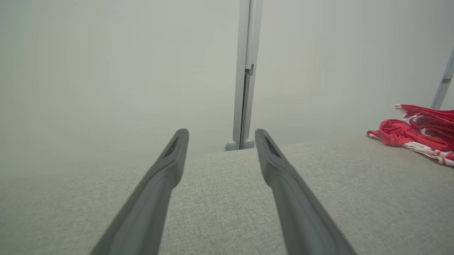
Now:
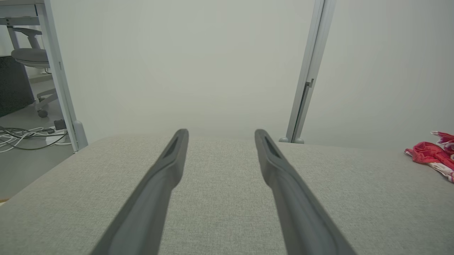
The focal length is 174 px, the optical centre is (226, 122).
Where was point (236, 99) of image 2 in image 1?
[159, 100]
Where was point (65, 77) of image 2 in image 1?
out of view
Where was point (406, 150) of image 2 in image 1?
[369, 132]
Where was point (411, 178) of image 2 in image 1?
[405, 172]
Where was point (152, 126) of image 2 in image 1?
[31, 160]
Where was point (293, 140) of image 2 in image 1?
[241, 142]
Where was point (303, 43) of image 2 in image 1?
[234, 18]
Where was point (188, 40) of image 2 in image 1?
[63, 16]
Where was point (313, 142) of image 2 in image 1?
hidden
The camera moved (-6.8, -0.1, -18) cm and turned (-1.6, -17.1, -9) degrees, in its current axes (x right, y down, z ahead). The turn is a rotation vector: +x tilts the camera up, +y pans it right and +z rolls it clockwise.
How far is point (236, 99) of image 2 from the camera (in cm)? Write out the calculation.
In image 1: (159, 100)
Lens distortion: small
Corrected for the turn = (159, 100) rotated by (1.6, 17.1, 9) degrees = (218, 91)
Parallax in x = 218 − 236 = -18 px
Pixels from centre = 218 − 226 = -8 px
Depth = (focal length × move right − pixels from centre × move ahead) ÷ parallax = (174 × (-6.8) − (-8) × (-18)) ÷ (-18) = (-1183.2 − 144) ÷ (-18) = -1327.2 ÷ (-18) = 73.7 cm
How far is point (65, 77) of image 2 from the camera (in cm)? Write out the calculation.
In image 1: out of view, so can't triangulate
Depth by eye ≈ 74.7 cm
